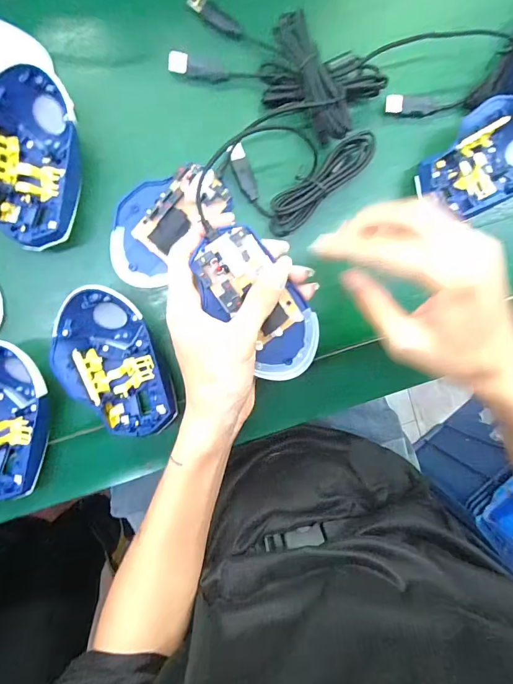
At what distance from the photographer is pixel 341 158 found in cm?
31.2

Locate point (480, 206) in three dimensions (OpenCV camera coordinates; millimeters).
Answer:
(181, -110, 302)

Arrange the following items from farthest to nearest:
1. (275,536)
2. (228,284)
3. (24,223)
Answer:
(275,536) > (24,223) > (228,284)

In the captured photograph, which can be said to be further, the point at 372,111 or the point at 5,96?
the point at 372,111

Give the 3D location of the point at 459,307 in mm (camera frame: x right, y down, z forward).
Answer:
(117, -20, 215)

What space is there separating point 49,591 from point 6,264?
60.2 centimetres

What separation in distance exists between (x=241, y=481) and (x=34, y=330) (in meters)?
0.222

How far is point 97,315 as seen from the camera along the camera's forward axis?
297 millimetres

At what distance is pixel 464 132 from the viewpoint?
300 mm

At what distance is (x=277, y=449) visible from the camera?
1.197 feet

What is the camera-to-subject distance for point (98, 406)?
0.288m

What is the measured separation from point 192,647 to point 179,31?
0.478 m

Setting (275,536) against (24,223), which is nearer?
(24,223)

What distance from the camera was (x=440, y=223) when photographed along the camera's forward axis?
0.225m

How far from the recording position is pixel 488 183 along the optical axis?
1.048 ft

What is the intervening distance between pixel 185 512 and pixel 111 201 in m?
0.252

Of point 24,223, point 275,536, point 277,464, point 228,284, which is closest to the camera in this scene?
point 228,284

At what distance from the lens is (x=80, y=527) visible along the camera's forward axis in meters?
0.695

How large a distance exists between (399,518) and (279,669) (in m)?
0.165

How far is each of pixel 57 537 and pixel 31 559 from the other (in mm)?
48

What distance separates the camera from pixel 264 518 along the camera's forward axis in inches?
12.91

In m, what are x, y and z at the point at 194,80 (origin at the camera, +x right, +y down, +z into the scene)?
(-0.051, -0.212, 0.303)
